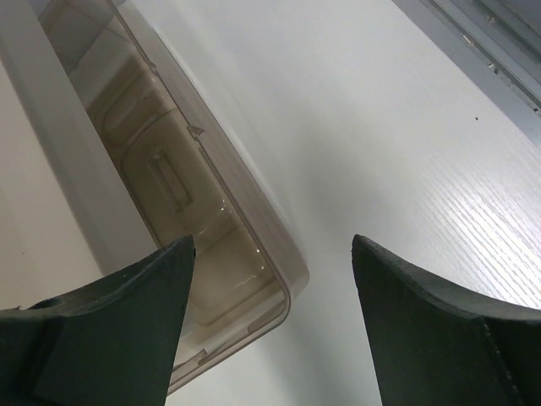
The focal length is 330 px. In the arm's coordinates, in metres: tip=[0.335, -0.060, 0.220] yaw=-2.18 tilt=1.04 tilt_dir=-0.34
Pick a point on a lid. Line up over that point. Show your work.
Lid: at (188, 182)
Spot straight below the gripper: (357, 238)
Error right in the image ≈ -0.203 m
Error up in the image ≈ 0.071 m
Image right, in the arm's axes = (cos(yaw), sin(yaw)) = (cos(-2.18), sin(-2.18)) = (-0.572, -0.820)
Image up, in the arm's axes = (-sin(yaw), cos(yaw)) = (0.820, -0.572)
Move = error right · image right + error up · image up = -0.203 · (-0.572, -0.820) + 0.071 · (0.820, -0.572) = (0.174, 0.126) m
Target = tip + move = (0.335, -0.060) + (0.174, 0.126) = (0.509, 0.066) m
Distance to move = √(0.174² + 0.126²) = 0.215 m
Lined up before the move (within 0.02 m)? 0.215 ≥ 0.02, so no
